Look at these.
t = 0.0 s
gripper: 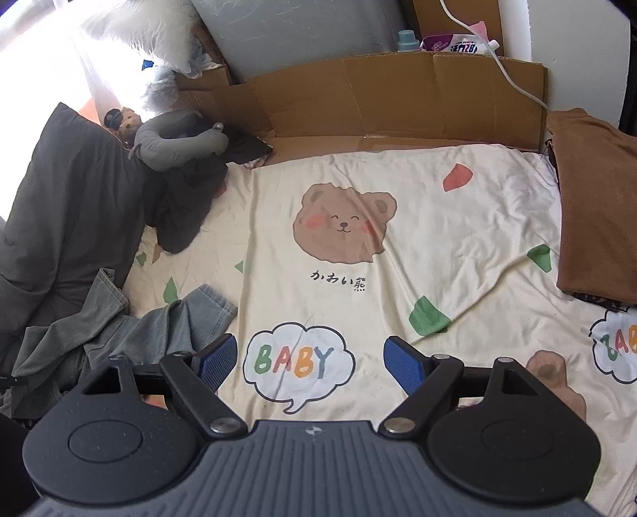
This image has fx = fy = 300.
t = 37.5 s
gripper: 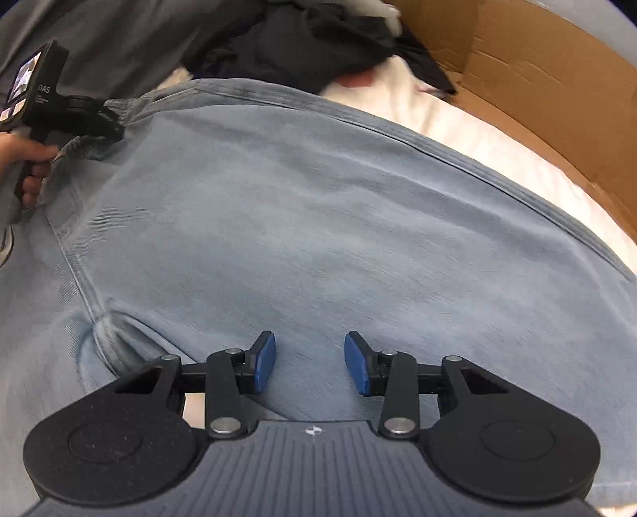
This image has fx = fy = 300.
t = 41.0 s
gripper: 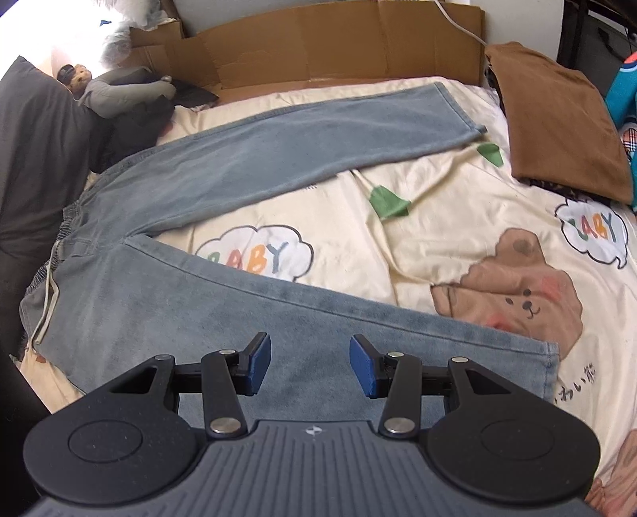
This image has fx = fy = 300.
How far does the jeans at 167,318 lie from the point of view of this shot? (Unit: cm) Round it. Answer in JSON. {"value_cm": 36}
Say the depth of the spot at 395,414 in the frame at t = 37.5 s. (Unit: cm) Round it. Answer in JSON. {"value_cm": 6}
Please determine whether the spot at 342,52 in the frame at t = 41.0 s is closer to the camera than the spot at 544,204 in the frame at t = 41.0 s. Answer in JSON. {"value": false}
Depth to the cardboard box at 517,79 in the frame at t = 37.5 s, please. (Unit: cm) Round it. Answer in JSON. {"value_cm": 32}
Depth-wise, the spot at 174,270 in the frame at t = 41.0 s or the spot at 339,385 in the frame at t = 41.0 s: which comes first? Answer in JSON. {"value": "spot at 339,385 in the frame at t = 41.0 s"}
